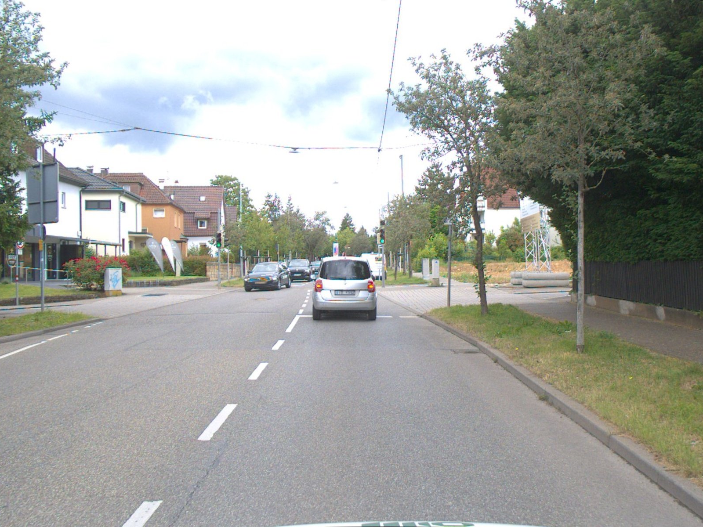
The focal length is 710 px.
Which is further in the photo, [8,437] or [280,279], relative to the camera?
[280,279]

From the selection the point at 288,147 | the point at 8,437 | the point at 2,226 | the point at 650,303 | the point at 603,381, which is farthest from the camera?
the point at 288,147

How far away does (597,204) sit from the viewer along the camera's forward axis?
55.3 feet

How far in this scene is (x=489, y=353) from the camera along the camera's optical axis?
38.5 ft

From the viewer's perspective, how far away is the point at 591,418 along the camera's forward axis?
21.5ft

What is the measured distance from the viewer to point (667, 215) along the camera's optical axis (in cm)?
1341

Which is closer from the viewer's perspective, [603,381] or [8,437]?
[8,437]

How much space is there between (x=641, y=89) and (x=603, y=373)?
230 inches

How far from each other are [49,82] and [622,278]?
1348 cm

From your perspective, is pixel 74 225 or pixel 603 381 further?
pixel 74 225

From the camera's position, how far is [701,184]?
466 inches

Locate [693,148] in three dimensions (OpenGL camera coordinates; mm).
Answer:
(5576, 1789, -11318)

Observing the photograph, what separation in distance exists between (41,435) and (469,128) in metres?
11.7

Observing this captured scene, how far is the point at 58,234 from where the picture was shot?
150 ft

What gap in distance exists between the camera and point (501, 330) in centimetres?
1298

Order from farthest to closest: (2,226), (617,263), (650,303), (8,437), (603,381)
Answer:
(2,226), (617,263), (650,303), (603,381), (8,437)

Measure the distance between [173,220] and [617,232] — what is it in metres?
61.5

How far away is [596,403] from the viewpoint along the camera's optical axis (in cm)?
689

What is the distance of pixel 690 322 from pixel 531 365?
16.8 feet

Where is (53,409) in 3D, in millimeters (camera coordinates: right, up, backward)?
(-3081, -1449, -7499)

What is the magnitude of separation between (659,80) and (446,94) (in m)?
5.01

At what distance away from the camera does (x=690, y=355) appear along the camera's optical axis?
9.10m

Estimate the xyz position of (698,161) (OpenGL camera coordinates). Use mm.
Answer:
(5692, 1592, -11408)
